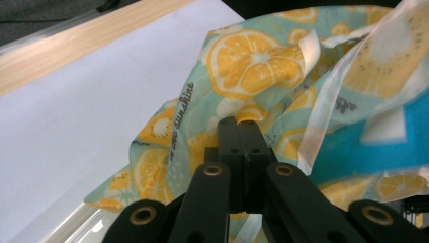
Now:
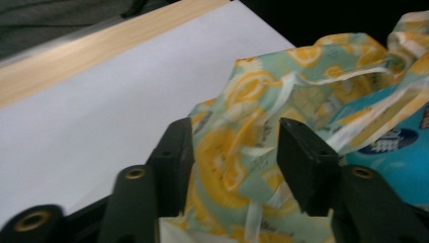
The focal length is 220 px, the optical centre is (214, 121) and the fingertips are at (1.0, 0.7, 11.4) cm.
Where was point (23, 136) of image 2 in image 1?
out of view
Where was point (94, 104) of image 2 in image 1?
[65, 106]
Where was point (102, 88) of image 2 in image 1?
[73, 89]
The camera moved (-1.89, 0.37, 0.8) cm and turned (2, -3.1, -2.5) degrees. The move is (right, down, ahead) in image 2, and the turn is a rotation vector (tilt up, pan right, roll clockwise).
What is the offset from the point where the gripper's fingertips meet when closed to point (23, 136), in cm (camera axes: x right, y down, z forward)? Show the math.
Same point in image 1: out of view, so can't triangulate
Depth ≈ 24.8 cm
Right of the camera ≈ -21.7 cm
Down from the camera ≈ 1.6 cm
From the fingertips = (right, down, depth) − fingertips = (-21.7, 1.6, 24.8) − (1.0, 0.7, 11.4) = (-22.7, 0.9, 13.4) cm
Between the fingers? no
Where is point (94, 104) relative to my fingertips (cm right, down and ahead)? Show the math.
Same point in image 1: (65, 106)
Lens distortion: small, but the parallax is too slight for a reliable depth
Depth ≈ 28.8 cm
Right of the camera = (x − centre x) × depth ÷ focal length = (94 − 214) × 28.8 ÷ 220 = -15.7 cm
Down from the camera = (y − centre y) × depth ÷ focal length = (104 − 121) × 28.8 ÷ 220 = -2.2 cm
From the fingertips = (right, down, depth) − fingertips = (-15.7, -2.2, 28.8) − (1.0, 0.7, 11.4) = (-16.7, -2.9, 17.4) cm
Between the fingers? no
